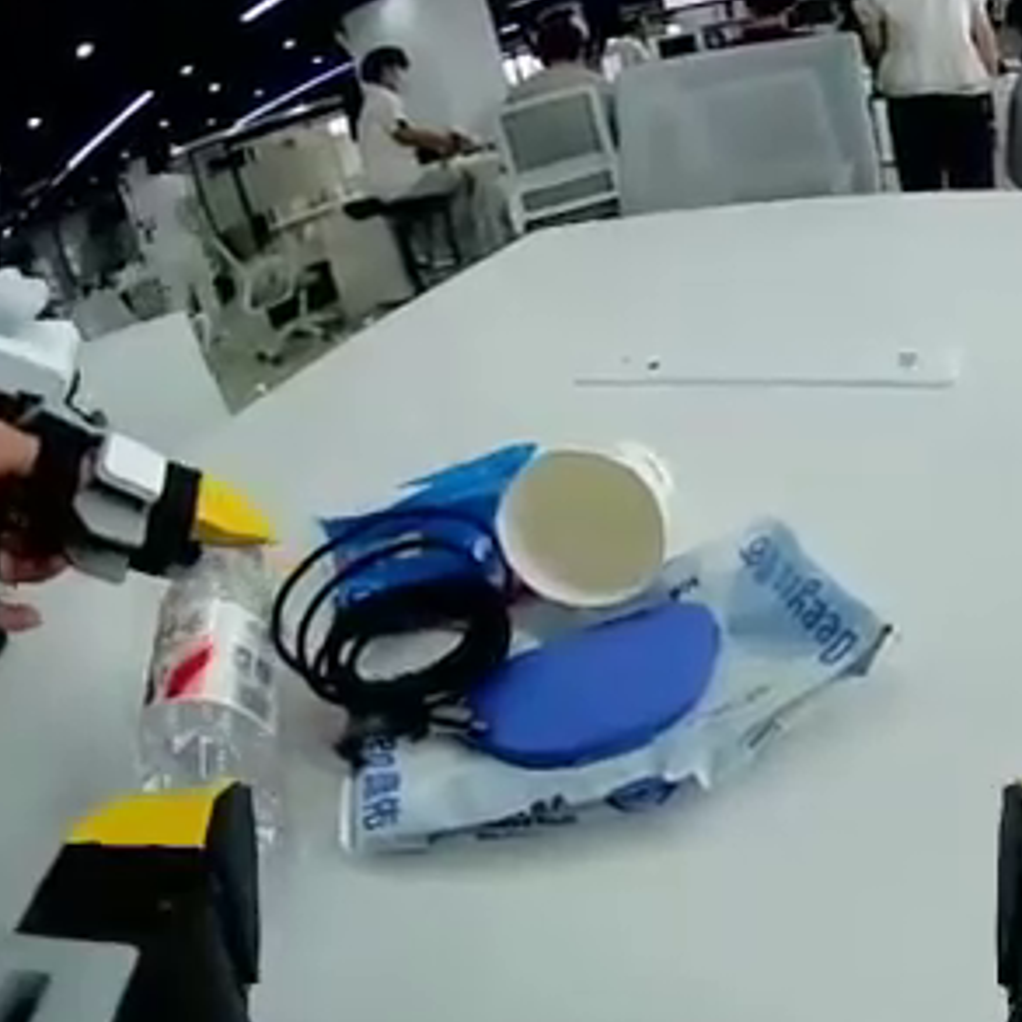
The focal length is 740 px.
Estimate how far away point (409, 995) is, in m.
0.20
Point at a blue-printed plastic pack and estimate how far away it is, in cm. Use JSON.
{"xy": [800, 629], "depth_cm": 29.5}
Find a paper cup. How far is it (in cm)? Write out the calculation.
Location: (584, 524)
Edge pixels: (496, 533), (667, 522)
Size in the image = √((667 - 496)² + (533 - 522)²) = 171 px
Actual size ≈ 7.9 cm
Distance from the camera = focal length × actual size / size in the image = 740 × 7.9 / 171 = 34.2 cm
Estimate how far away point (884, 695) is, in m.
0.28
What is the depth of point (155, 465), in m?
0.26
